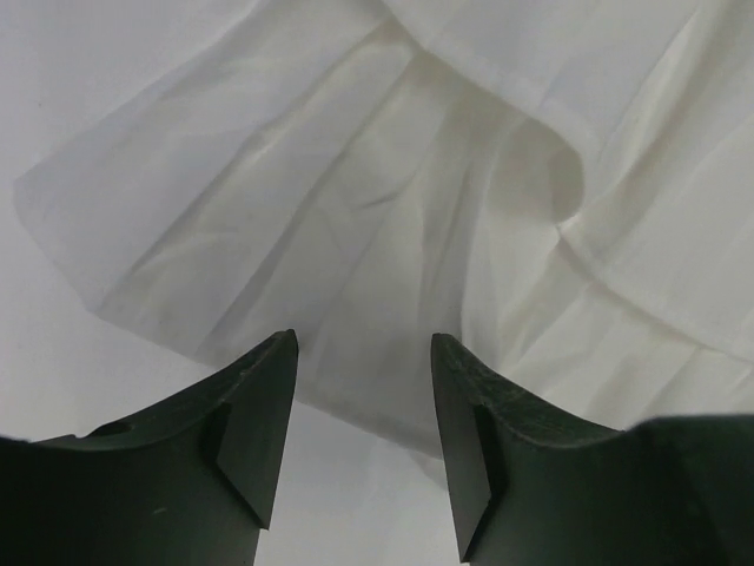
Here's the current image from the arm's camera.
remaining fingertip advance to the white skirt at pixel 516,177: 0.05 m
the white skirt at pixel 516,177 left/right from fingers: 0.05 m to the right
